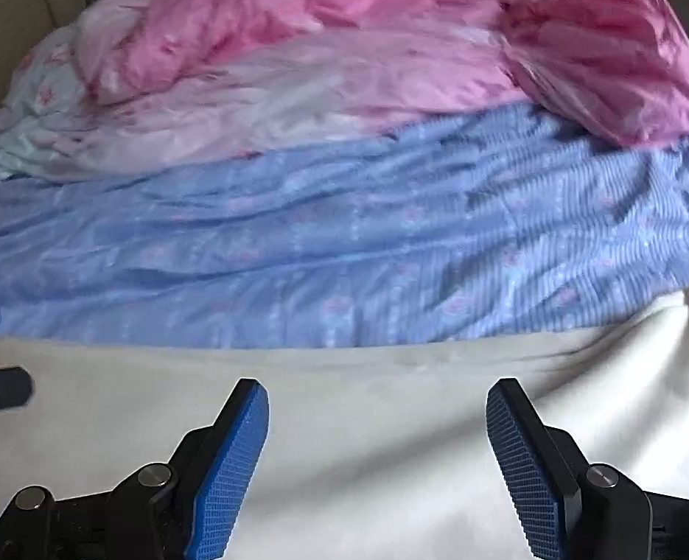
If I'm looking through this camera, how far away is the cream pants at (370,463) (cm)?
30.4 cm
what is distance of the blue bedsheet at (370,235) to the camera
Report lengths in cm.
41.0 cm
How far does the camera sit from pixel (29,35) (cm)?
146.5 cm
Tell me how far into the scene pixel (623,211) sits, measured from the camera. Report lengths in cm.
38.2 cm
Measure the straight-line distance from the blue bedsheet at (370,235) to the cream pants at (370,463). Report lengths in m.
0.201 m
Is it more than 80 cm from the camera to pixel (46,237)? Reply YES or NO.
NO
